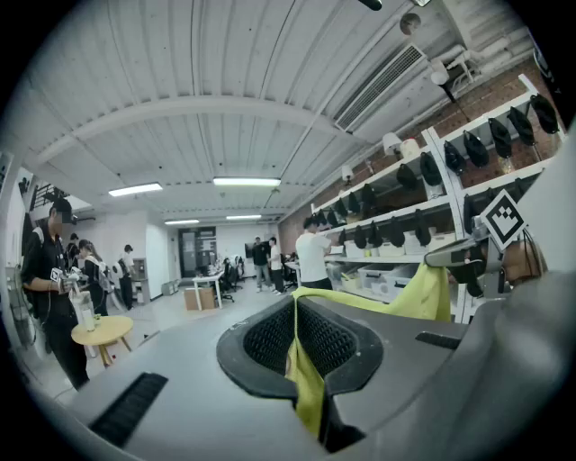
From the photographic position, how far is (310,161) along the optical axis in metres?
2.586

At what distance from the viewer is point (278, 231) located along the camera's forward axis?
20.495 feet

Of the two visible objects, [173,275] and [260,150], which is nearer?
[260,150]

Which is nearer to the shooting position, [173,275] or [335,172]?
[335,172]

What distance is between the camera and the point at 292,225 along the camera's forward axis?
516.3 cm

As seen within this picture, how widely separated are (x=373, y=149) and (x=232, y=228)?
5616mm

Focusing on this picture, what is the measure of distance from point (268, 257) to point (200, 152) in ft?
10.532

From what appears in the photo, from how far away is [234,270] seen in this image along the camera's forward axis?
10.939 feet

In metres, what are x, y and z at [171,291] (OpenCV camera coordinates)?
(-4.131, 2.135, 3.511)

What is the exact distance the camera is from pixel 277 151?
2178mm

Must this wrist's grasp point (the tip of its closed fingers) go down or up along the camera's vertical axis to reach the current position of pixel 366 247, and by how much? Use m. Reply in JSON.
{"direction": "down", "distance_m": 0.161}

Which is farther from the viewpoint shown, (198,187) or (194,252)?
(194,252)

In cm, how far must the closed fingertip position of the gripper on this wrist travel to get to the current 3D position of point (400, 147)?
162.5

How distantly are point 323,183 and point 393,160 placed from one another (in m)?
1.592

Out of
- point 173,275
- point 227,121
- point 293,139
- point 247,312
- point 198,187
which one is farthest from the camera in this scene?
point 173,275

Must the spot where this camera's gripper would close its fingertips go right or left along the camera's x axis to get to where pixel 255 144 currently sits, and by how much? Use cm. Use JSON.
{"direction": "left", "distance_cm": 59.6}

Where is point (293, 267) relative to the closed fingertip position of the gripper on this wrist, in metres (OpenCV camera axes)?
(0.037, 0.994, 3.471)

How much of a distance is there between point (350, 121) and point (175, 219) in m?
5.326

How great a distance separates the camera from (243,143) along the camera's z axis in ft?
6.064

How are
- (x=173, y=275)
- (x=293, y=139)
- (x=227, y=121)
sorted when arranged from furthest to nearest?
(x=173, y=275) > (x=293, y=139) > (x=227, y=121)

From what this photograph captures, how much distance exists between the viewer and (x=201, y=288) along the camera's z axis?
2639mm

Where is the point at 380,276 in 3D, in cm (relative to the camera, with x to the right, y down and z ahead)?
(90.4, 49.2, 121.5)

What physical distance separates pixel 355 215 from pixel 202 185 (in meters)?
3.179

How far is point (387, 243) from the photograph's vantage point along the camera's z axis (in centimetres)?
117.2

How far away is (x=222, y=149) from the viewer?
1878 mm

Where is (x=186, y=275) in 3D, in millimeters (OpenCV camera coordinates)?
(-4547, 2029, 4846)

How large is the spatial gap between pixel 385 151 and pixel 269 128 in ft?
4.978
